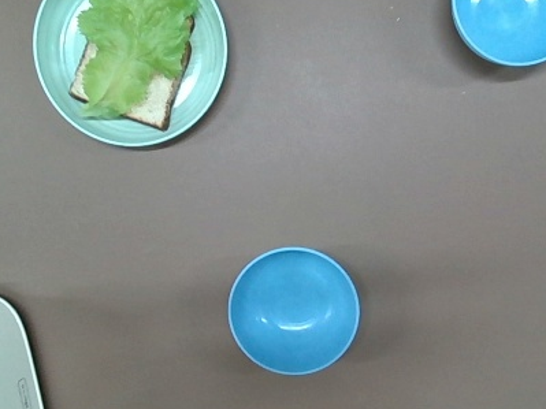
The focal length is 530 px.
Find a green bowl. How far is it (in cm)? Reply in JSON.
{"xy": [58, 41], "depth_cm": 54.9}
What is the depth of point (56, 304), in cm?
59.5
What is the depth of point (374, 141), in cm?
57.0
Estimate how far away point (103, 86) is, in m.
0.53
